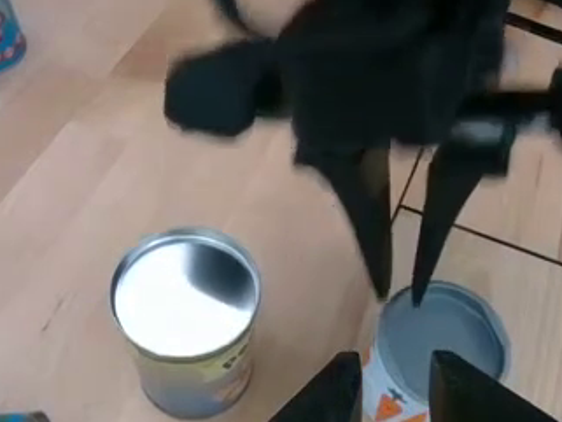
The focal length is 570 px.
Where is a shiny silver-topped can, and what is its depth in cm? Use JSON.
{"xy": [186, 300], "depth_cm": 25.8}
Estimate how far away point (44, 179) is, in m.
0.389
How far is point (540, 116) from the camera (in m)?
0.207
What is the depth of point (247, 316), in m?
0.259
